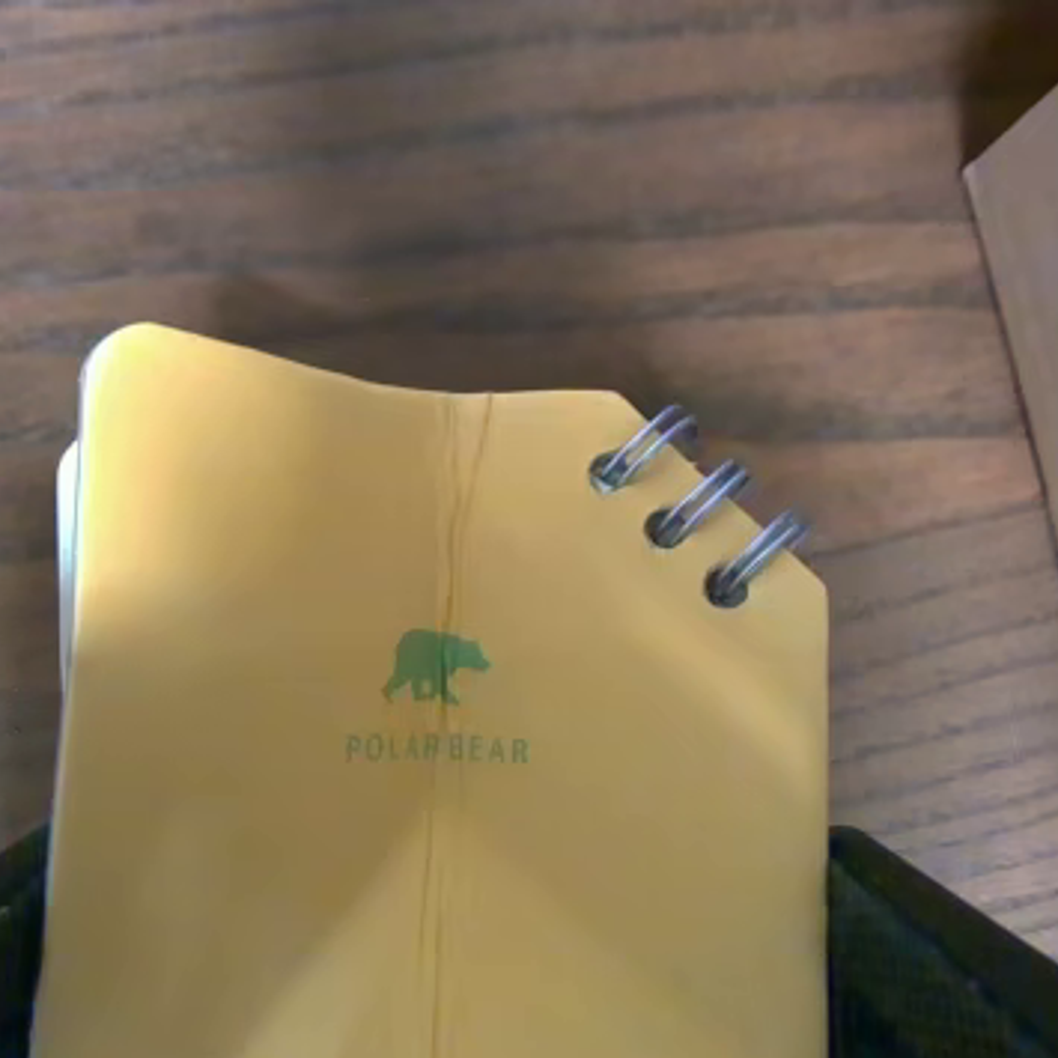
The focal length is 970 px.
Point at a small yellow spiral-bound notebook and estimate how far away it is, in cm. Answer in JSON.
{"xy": [439, 830], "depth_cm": 8.4}
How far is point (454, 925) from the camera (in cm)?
8.2
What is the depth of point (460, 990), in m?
0.081
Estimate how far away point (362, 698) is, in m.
0.086
